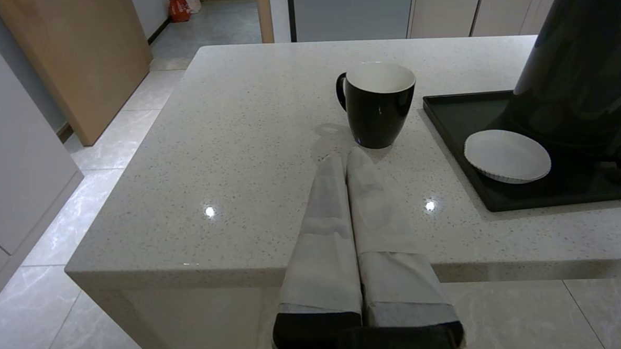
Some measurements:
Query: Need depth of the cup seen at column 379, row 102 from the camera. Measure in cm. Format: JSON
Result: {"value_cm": 41.7}
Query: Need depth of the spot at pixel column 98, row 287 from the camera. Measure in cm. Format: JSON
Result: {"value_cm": 36.9}
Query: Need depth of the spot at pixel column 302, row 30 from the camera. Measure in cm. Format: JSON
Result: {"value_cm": 185.3}
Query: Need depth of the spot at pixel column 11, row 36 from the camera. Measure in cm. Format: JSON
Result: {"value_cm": 154.2}
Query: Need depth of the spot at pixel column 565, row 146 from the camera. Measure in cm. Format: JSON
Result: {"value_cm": 45.1}
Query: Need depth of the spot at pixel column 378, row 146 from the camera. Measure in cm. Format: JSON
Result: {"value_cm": 47.8}
